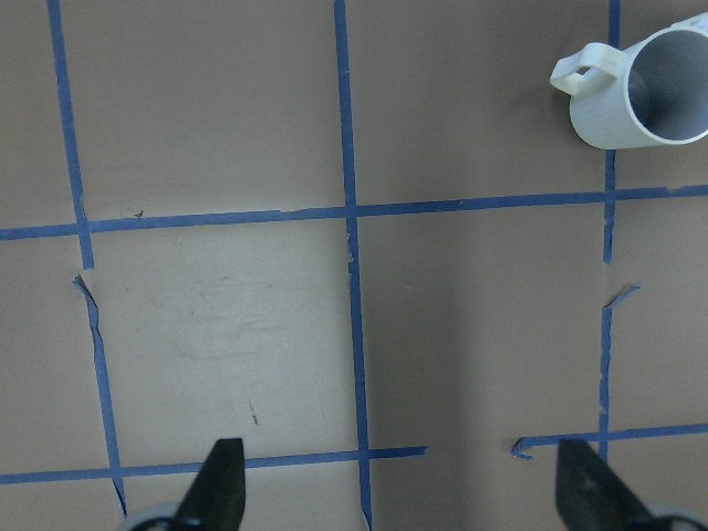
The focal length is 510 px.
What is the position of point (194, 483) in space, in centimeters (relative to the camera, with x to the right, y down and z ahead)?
(-3.8, 5.1, 12.1)

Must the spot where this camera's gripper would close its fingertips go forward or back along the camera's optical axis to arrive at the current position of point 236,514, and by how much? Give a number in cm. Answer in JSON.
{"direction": "back", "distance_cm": 2.3}

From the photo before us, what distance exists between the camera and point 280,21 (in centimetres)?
43.6

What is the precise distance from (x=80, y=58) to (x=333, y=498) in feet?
1.523

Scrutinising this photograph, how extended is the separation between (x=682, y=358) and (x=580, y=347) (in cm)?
10.4

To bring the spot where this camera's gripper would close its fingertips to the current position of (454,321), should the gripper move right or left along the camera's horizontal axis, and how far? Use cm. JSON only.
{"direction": "right", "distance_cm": 7.9}

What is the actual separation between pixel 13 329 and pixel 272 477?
278mm

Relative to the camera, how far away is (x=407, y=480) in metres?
0.509

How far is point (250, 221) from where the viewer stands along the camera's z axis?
46.2 centimetres

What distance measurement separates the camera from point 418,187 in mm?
463

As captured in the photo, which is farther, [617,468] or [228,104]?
[617,468]

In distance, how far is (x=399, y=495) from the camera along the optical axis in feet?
1.678

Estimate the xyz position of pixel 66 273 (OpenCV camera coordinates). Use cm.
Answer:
(-26.1, 0.6, 46.2)

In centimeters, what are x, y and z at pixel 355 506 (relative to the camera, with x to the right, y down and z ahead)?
(-0.1, 23.8, 51.1)

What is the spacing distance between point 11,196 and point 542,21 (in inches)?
19.24

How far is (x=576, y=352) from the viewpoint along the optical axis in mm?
495

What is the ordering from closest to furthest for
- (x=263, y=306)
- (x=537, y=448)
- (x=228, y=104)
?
(x=228, y=104) → (x=263, y=306) → (x=537, y=448)

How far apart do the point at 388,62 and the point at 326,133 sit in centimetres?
8.1

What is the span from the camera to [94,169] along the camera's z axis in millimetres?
449

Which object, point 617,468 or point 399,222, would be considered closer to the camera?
point 399,222

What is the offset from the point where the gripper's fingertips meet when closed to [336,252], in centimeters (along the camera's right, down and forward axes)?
(-3.1, -7.1, 30.9)

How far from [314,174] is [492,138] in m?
0.162

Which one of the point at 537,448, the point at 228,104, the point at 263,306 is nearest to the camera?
the point at 228,104

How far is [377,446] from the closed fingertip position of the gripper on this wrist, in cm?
36.1

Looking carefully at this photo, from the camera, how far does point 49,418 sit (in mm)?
483

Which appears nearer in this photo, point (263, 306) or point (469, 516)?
point (263, 306)

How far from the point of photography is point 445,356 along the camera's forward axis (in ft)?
1.608
